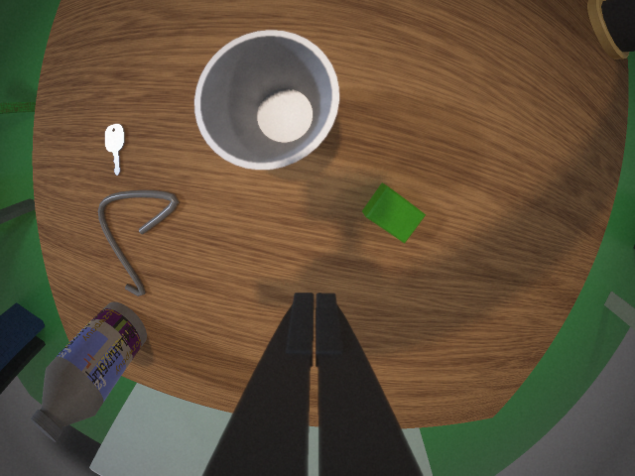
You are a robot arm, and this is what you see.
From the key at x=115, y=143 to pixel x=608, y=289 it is 3.023 m.
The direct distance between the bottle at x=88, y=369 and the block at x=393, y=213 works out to 0.298 m.
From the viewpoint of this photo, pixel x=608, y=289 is 1.304 m away.
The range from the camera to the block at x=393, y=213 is 0.188 m.
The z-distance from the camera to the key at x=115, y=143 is 0.181 m.
